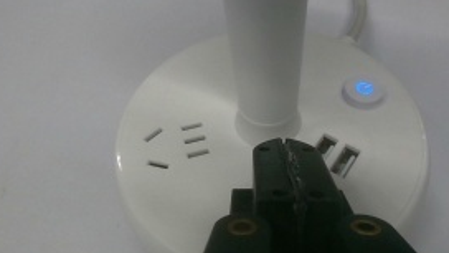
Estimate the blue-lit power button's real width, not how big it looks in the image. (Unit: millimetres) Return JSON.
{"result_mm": 15}
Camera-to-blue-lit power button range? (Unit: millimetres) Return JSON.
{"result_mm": 137}
